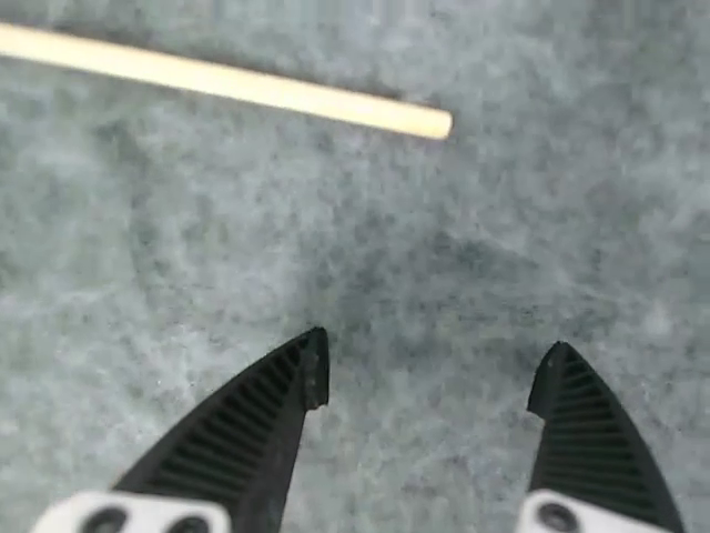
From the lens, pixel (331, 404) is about 12.7 centimetres away.
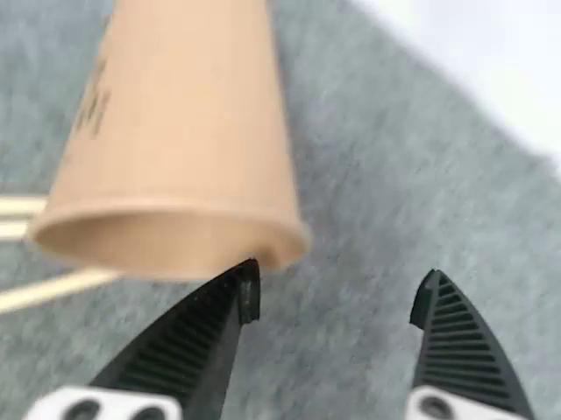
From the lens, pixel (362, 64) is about 21.1 centimetres away.
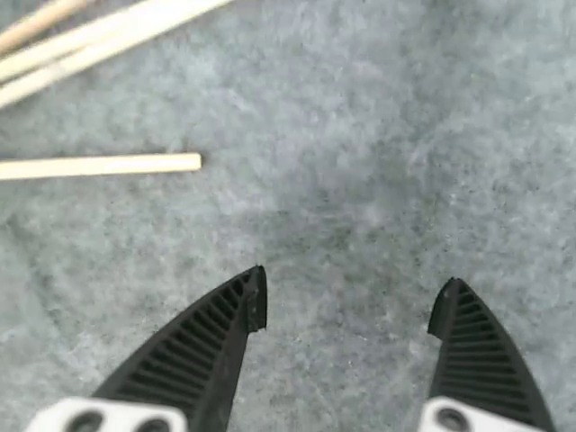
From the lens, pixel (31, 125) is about 14.9 centimetres away.
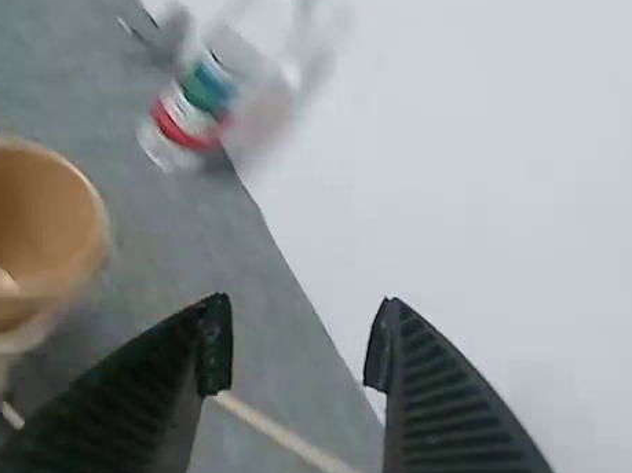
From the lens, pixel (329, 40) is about 49.6 centimetres away.
